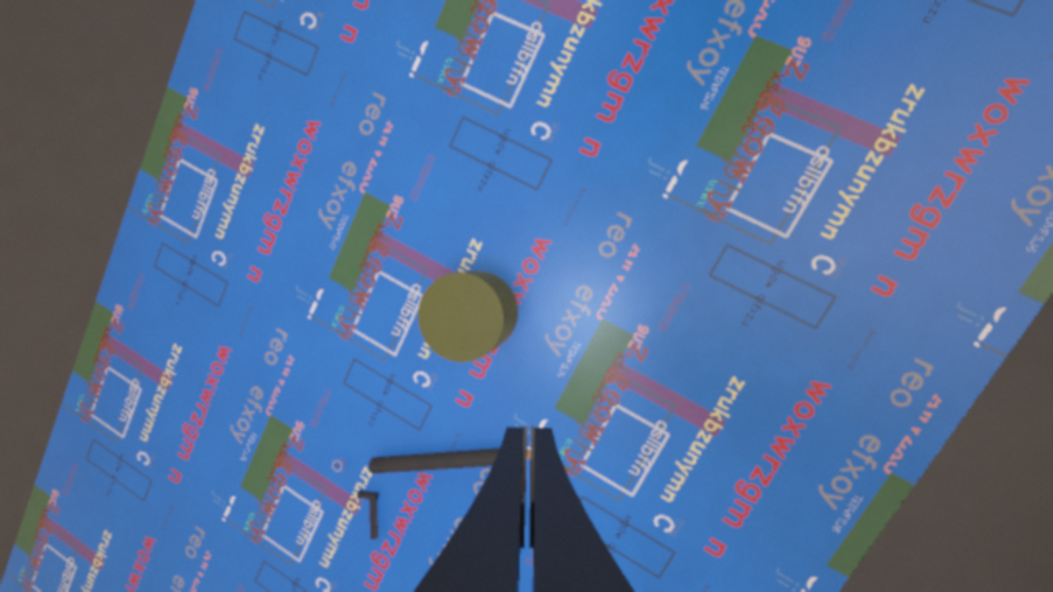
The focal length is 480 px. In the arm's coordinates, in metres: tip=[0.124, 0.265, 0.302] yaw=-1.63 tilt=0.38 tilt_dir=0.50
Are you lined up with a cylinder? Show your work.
Cylinder: pixel (468, 314)
Where the gripper would land: (595, 326)
Error right in the image ~ -0.082 m
Error up in the image ~ 0.009 m
Image right, in the arm's axes = (cos(yaw), sin(yaw)) = (cos(-1.63), sin(-1.63)) = (-0.059, -0.998)
Image up, in the arm's axes = (-sin(yaw), cos(yaw)) = (0.998, -0.059)
Move = error right * image right + error up * image up = -0.082 * (-0.059, -0.998) + 0.009 * (0.998, -0.059) = (0.014, 0.081) m
Target = tip + move = (0.124, 0.265) + (0.014, 0.081) = (0.138, 0.346) m
Length of the move = sqrt(0.014**2 + 0.081**2) = 0.082 m
Lined up (within 0.02 m)? 0.082 >= 0.02, so no
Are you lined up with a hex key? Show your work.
Hex key: pixel (374, 510)
Where the gripper would land: (595, 326)
Error right in the image ~ -0.172 m
Error up in the image ~ -0.159 m
Image right, in the arm's axes = (cos(yaw), sin(yaw)) = (cos(-1.63), sin(-1.63)) = (-0.059, -0.998)
Image up, in the arm's axes = (-sin(yaw), cos(yaw)) = (0.998, -0.059)
Move = error right * image right + error up * image up = -0.172 * (-0.059, -0.998) + (-0.159) * (0.998, -0.059) = (-0.149, 0.181) m
Target = tip + move = (0.124, 0.265) + (-0.149, 0.181) = (-0.025, 0.446) m
Length of the move = sqrt((-0.149)**2 + 0.181**2) = 0.234 m
Lined up (within 0.02 m)? 0.234 >= 0.02, so no
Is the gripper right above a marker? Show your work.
Marker: pixel (435, 461)
Where the gripper would land: (595, 326)
Error right in the image ~ -0.117 m
Error up in the image ~ -0.109 m
Image right, in the arm's axes = (cos(yaw), sin(yaw)) = (cos(-1.63), sin(-1.63)) = (-0.059, -0.998)
Image up, in the arm's axes = (-sin(yaw), cos(yaw)) = (0.998, -0.059)
Move = error right * image right + error up * image up = -0.117 * (-0.059, -0.998) + (-0.109) * (0.998, -0.059) = (-0.102, 0.123) m
Target = tip + move = (0.124, 0.265) + (-0.102, 0.123) = (0.022, 0.388) m
Length of the move = sqrt((-0.102)**2 + 0.123**2) = 0.160 m
Lined up (within 0.02 m)? 0.160 >= 0.02, so no
